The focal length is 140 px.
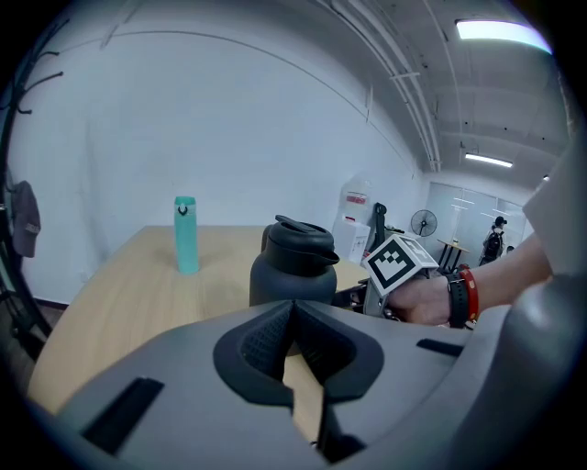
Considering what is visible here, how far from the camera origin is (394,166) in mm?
2057

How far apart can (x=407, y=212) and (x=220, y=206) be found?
4096 millimetres

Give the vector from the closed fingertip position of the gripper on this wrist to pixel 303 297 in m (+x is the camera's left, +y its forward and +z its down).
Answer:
(-0.004, 0.053, 0.028)

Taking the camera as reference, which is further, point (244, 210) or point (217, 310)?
point (244, 210)

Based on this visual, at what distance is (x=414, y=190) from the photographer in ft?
9.859

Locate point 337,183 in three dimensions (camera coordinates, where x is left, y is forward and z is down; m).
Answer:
(-0.457, 1.391, -0.524)

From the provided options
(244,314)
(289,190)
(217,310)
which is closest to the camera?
(244,314)

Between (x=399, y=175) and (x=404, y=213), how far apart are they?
3.747 ft

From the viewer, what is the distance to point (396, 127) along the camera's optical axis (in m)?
1.832

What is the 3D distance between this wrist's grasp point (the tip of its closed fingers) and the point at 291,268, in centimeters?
6.1

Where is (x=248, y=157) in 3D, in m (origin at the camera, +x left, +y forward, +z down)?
(0.315, 0.872, -0.521)

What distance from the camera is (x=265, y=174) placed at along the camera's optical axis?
976mm

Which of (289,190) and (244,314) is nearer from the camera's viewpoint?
(244,314)

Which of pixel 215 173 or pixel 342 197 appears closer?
pixel 215 173

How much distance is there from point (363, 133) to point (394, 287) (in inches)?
77.25

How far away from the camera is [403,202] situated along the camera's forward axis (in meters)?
2.661

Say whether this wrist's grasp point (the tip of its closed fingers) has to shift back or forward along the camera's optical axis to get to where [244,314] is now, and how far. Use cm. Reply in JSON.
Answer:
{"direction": "back", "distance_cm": 3.0}

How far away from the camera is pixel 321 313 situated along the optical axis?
0.083m

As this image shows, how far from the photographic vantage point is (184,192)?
0.725 meters

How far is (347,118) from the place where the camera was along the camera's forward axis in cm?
121.5

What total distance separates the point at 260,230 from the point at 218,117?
818 millimetres

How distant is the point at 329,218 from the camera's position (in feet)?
4.851

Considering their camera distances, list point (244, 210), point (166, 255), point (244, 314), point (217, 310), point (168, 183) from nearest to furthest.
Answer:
point (244, 314) → point (217, 310) → point (166, 255) → point (168, 183) → point (244, 210)

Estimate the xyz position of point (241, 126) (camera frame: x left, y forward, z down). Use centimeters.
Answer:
(35.1, 77.6, -72.0)

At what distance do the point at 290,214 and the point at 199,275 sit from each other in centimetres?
91.2

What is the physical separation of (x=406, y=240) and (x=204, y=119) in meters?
1.123

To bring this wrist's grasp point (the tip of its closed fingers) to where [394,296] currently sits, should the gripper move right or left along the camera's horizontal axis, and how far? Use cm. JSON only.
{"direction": "right", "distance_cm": 12.2}
